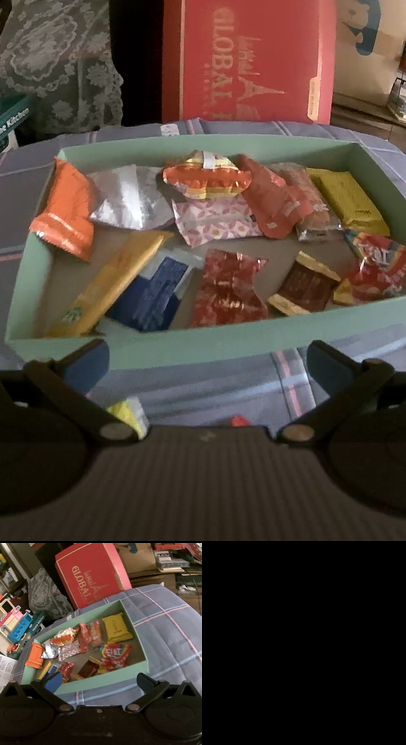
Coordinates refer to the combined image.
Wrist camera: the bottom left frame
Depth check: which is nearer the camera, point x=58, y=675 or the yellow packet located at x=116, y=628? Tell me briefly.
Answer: Point x=58, y=675 is closest.
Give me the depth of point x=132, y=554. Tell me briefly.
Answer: The camera is 48.1 cm from point x=132, y=554.
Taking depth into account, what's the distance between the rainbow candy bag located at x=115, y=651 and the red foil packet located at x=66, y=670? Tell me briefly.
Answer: About 14.0 cm apart.
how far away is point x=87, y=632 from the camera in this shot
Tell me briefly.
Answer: The depth is 35.4 cm.
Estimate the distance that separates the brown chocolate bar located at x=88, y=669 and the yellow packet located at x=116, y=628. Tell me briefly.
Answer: Just about 13.8 cm.
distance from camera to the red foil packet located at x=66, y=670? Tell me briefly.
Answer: 30.0 cm.
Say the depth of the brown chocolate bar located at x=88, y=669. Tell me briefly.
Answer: It's about 29.9 cm away.
